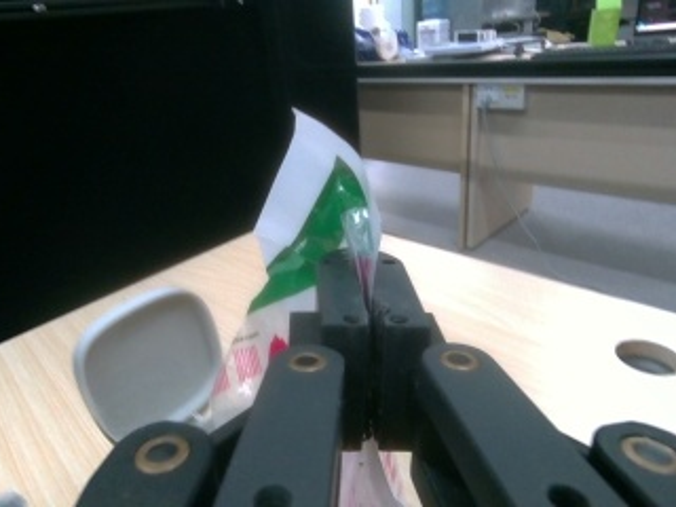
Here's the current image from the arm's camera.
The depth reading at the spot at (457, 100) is 71.1 in.
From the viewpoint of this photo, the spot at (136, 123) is 43.2 in away.
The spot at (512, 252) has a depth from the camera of 79.2 in.
